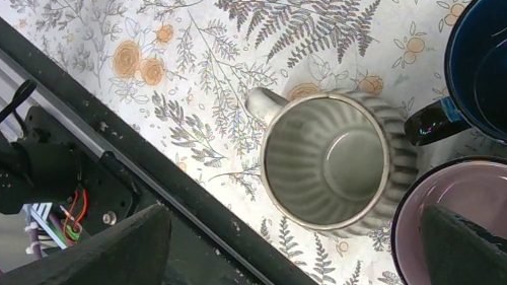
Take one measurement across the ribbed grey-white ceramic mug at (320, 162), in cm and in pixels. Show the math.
Physical size ≈ 9.9 cm
Edges: (261, 161), (416, 166)
Apparent size = √((416 − 261)² + (166 − 161)²) = 155 px
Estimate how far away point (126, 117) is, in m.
0.453
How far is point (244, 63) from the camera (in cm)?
39.1
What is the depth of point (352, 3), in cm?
34.7
